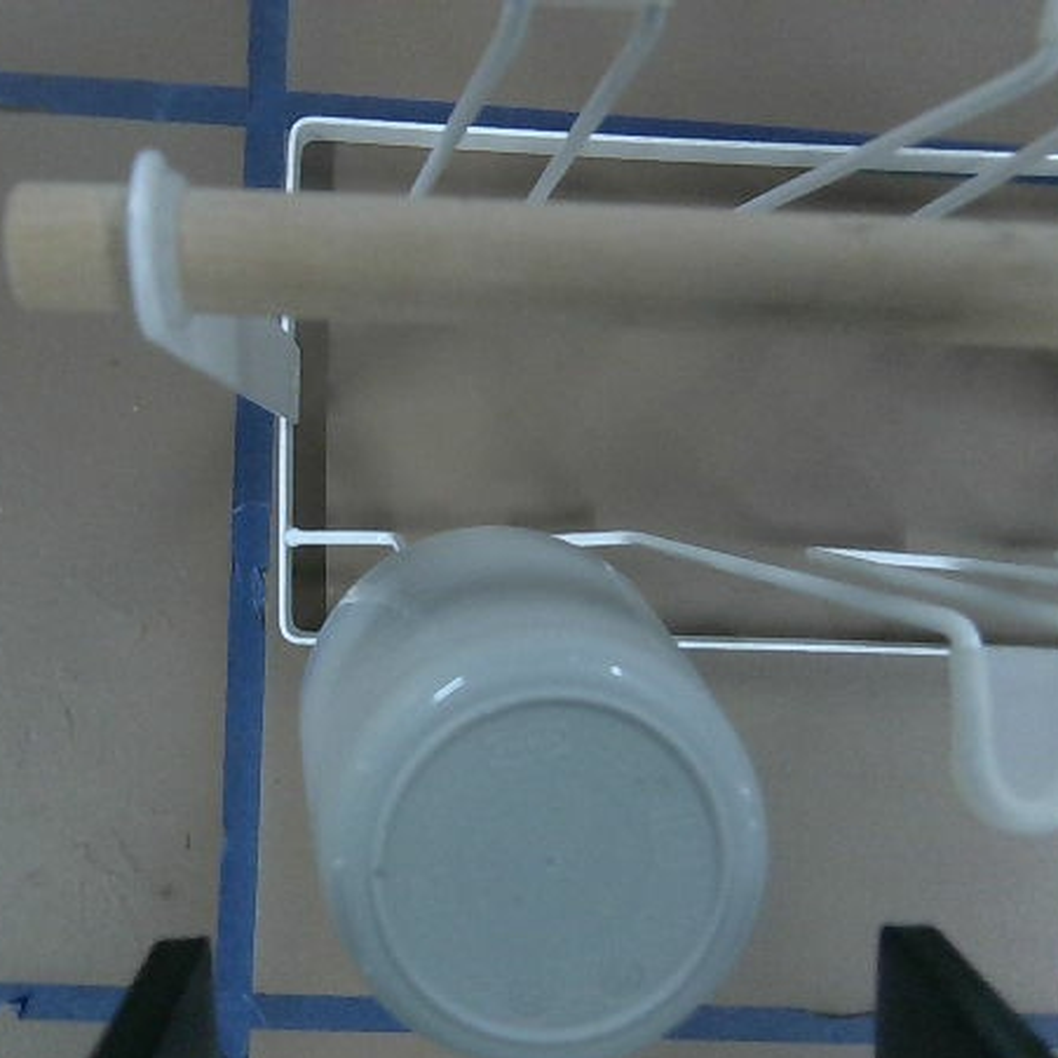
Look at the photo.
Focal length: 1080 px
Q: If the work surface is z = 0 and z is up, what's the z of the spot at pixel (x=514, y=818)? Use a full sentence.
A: Measured up from the work surface, the spot at pixel (x=514, y=818) is at 157 mm.
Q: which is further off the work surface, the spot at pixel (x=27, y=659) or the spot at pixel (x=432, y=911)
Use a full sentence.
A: The one that's higher is the spot at pixel (x=432, y=911).
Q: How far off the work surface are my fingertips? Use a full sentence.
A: To bring its tips level with the work surface, the hand must descend 132 mm.
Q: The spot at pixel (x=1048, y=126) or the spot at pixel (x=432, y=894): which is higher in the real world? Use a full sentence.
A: Of the spot at pixel (x=1048, y=126) and the spot at pixel (x=432, y=894), the spot at pixel (x=432, y=894) is higher.
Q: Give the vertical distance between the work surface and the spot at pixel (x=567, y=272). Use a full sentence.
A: Relative to the work surface, the height of the spot at pixel (x=567, y=272) is 174 mm.
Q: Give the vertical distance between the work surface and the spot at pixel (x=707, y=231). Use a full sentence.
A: Relative to the work surface, the height of the spot at pixel (x=707, y=231) is 174 mm.
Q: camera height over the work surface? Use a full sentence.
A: The lens's height over the work surface is 287 mm.
